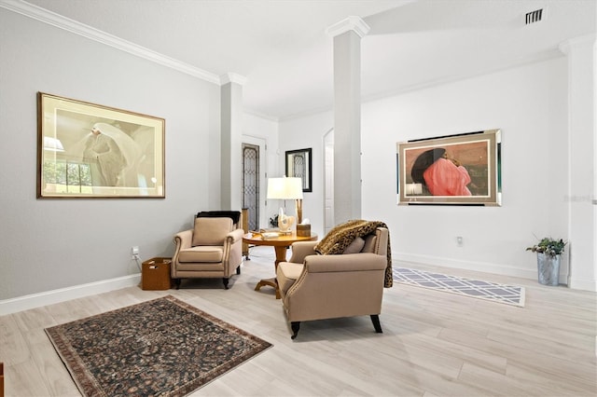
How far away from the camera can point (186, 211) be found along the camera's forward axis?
4.11 metres

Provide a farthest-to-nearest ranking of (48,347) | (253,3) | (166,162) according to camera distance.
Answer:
(166,162), (253,3), (48,347)

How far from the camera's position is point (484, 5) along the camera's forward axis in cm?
270

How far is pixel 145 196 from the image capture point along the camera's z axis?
12.0ft

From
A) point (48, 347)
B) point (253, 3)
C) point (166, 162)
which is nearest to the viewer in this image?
point (48, 347)

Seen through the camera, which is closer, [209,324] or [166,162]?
[209,324]

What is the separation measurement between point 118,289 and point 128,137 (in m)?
1.82

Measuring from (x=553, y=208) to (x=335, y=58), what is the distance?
132 inches

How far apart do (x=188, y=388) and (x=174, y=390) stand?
2.9 inches

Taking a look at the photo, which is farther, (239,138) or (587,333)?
(239,138)

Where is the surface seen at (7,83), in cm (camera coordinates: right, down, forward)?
(-272, -108, 270)

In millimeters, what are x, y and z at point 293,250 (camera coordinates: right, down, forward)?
(-51, 510, 2842)

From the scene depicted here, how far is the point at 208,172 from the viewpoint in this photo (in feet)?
14.4

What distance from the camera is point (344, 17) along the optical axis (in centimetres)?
288

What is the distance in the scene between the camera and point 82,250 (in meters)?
3.14

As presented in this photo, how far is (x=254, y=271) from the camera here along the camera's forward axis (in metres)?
4.14

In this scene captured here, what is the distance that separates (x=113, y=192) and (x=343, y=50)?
3040 millimetres

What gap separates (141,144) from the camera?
3.62 metres

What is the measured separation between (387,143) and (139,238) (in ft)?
13.3

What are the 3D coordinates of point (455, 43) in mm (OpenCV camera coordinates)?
(1851, -1829, 3395)

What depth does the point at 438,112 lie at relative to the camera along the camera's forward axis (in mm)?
4480

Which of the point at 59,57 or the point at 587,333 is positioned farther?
the point at 59,57

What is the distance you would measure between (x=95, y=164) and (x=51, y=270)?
1183mm
